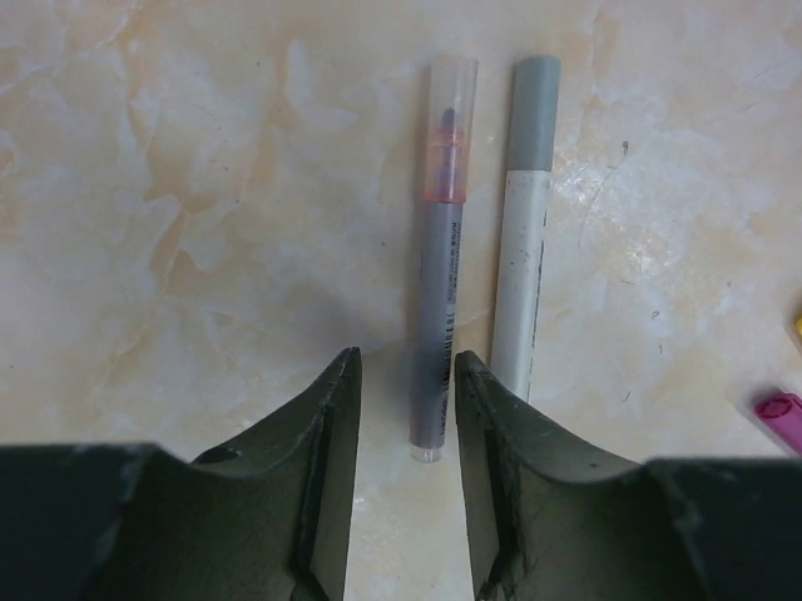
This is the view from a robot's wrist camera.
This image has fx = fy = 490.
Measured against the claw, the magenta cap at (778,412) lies right.
